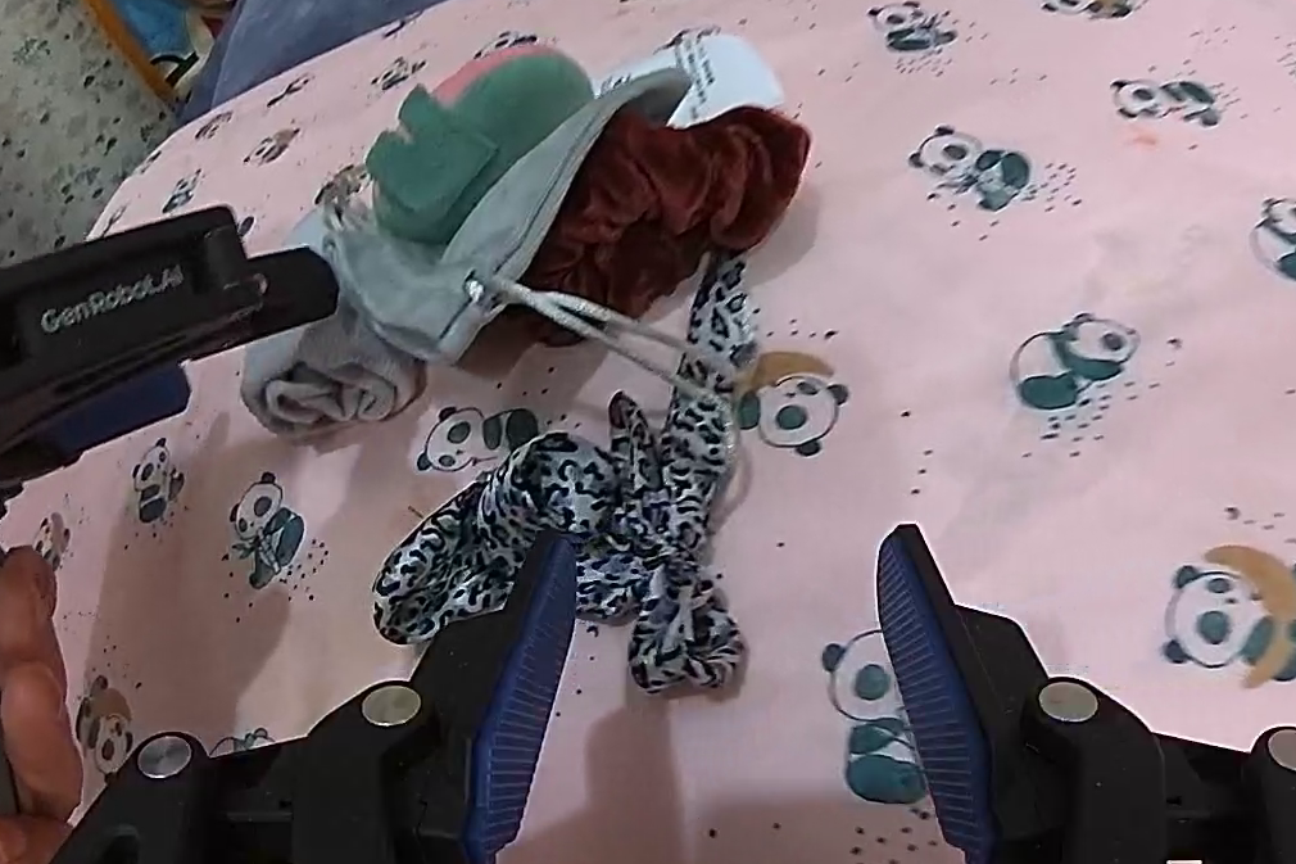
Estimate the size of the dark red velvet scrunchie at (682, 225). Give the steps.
Actual span ≈ 5.6 cm
Edges: (619, 311), (722, 116)
Span in the image = √((722 - 619)² + (311 - 116)²) = 221 px
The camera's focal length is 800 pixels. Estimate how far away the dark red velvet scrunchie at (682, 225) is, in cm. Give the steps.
Distance = focal length · actual span / span in the image = 800 · 5.6 / 221 = 20.3 cm
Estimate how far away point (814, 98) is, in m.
0.251
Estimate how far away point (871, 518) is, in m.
0.161
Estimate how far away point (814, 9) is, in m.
0.288
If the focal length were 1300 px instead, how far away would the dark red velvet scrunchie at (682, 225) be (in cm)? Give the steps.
Distance = focal length · actual span / span in the image = 1300 · 5.6 / 221 = 32.9 cm
